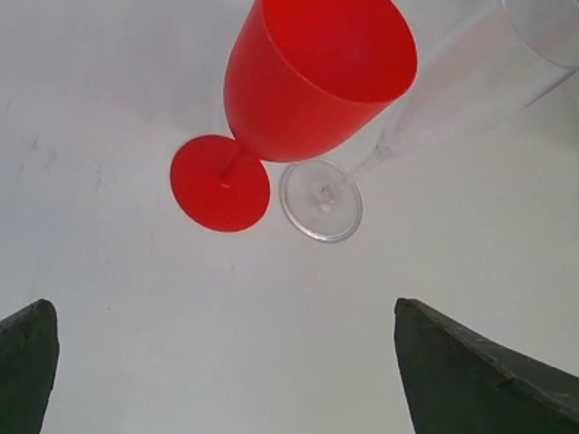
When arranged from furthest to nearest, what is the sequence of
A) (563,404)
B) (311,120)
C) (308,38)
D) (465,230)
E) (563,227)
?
1. (563,227)
2. (465,230)
3. (308,38)
4. (311,120)
5. (563,404)

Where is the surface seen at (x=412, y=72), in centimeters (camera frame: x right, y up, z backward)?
(5.8, 6.9, -28.1)

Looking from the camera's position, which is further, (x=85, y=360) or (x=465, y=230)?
(x=465, y=230)

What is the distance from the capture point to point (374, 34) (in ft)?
0.979

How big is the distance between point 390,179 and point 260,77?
238mm

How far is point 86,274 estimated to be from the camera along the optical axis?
0.341m

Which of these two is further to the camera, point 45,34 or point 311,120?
point 45,34

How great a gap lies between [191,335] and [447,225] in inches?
9.55

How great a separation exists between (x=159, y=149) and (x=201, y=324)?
126mm

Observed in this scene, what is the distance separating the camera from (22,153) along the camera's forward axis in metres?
0.351

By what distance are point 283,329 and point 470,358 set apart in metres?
0.287

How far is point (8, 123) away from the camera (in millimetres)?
354

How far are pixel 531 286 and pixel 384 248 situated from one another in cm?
14.8

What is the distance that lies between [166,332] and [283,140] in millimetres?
147

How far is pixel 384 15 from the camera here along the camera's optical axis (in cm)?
29.4

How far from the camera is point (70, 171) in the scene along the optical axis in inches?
14.21

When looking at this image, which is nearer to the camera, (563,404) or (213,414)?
(563,404)

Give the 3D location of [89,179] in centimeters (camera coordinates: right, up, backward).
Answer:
(-13.1, 2.5, -36.4)

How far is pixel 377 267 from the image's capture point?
439 millimetres

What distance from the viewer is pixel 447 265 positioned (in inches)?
18.52

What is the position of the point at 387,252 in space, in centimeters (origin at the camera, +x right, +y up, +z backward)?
(7.5, -2.8, -44.8)

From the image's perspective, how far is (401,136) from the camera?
0.333m

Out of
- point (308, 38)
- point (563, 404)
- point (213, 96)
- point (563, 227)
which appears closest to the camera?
point (563, 404)
